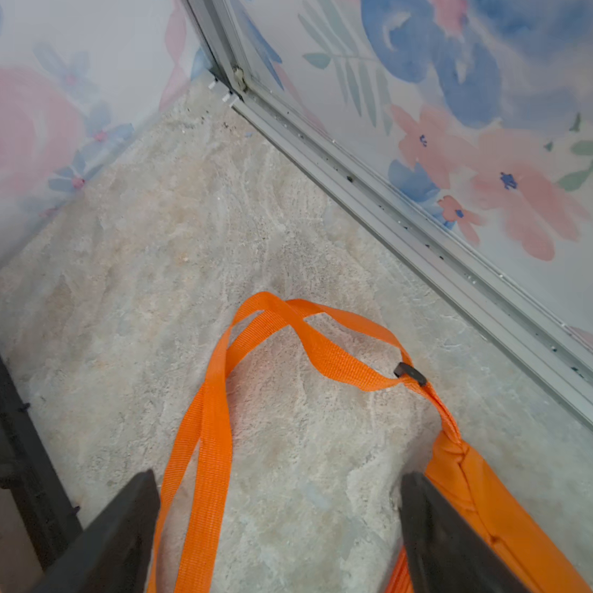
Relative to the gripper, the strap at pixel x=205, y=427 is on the left.
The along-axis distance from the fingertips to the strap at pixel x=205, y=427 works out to 138 millimetres.
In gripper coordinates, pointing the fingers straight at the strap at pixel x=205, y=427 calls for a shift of 62 millimetres to the left and 122 millimetres down.
